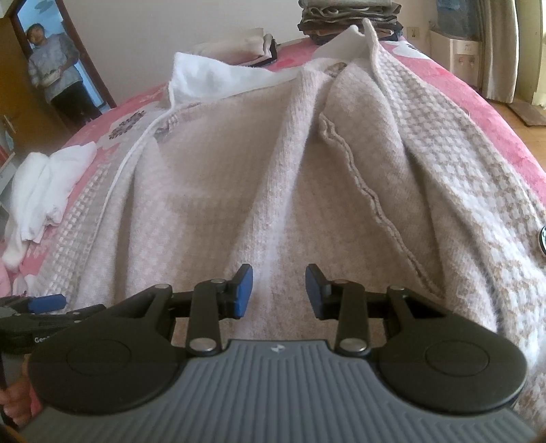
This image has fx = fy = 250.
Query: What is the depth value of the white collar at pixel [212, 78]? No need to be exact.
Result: 46 cm
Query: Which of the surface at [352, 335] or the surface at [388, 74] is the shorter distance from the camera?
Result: the surface at [352, 335]
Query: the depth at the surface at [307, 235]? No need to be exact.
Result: 19 cm
